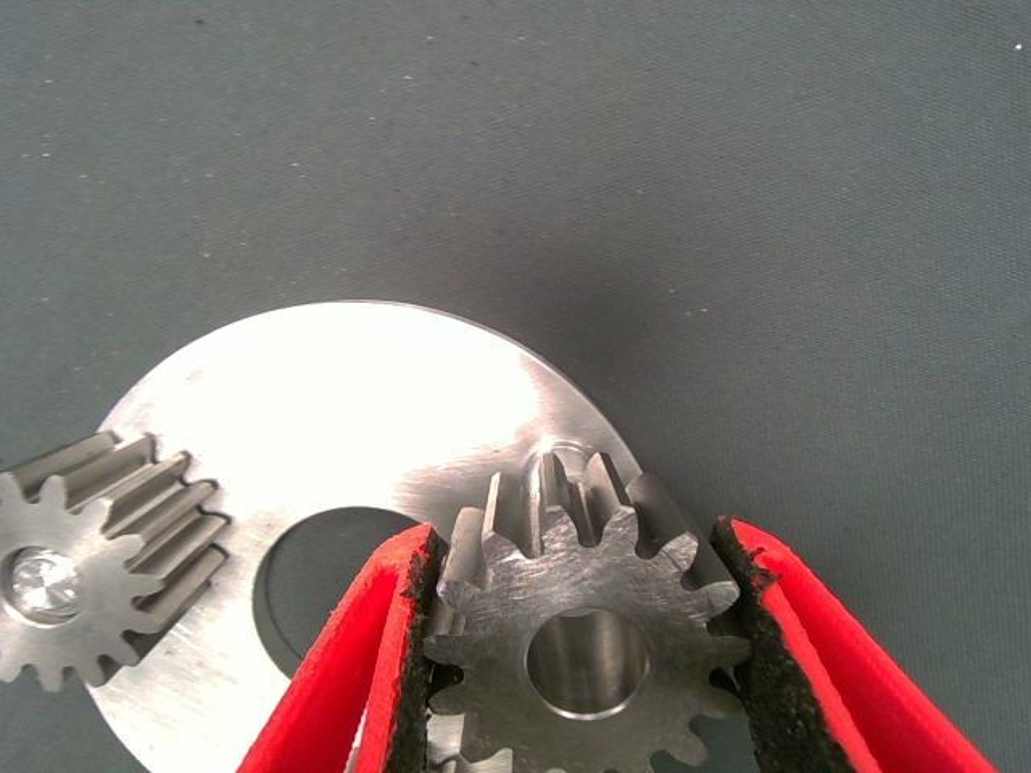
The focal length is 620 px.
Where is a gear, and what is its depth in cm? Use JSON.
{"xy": [108, 554], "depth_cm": 10.8}
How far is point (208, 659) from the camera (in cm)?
14.5
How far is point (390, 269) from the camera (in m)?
0.13
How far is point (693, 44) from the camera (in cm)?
12.3
